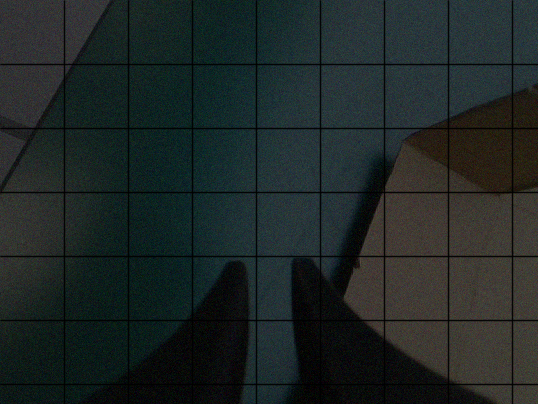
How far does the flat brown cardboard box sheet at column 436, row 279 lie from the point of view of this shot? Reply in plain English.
30.8 cm, roughly.
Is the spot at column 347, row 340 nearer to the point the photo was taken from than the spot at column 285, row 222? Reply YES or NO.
YES
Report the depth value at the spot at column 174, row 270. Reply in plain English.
Roughly 26.9 cm from the viewpoint.
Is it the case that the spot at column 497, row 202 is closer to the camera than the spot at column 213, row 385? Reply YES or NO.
NO
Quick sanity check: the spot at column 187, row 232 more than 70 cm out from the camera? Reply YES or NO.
NO
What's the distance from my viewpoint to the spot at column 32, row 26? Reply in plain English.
Somewhere near 28.3 cm.
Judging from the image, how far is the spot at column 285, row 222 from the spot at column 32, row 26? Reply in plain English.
21.7 cm
